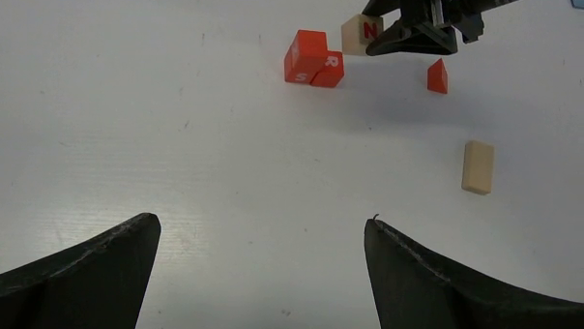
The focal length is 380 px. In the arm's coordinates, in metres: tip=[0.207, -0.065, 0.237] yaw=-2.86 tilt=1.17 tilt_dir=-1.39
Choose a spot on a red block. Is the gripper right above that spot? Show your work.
Red block: at (306, 58)
Going straight down, the gripper lands at: (212, 262)
Error right in the image ≈ 0.076 m
Error up in the image ≈ 0.195 m
Image right, in the arm's axes = (cos(yaw), sin(yaw)) = (cos(-2.86), sin(-2.86)) = (-0.961, -0.278)
Image up, in the arm's axes = (-sin(yaw), cos(yaw)) = (0.278, -0.961)
Move = error right × image right + error up × image up = 0.076 × (-0.961, -0.278) + 0.195 × (0.278, -0.961) = (-0.019, -0.209) m
Target = tip + move = (0.207, -0.065) + (-0.019, -0.209) = (0.188, -0.274) m
Distance to move = √((-0.019)² + (-0.209)²) = 0.210 m
Lined up (within 0.02 m)? 0.210 ≥ 0.02, so no
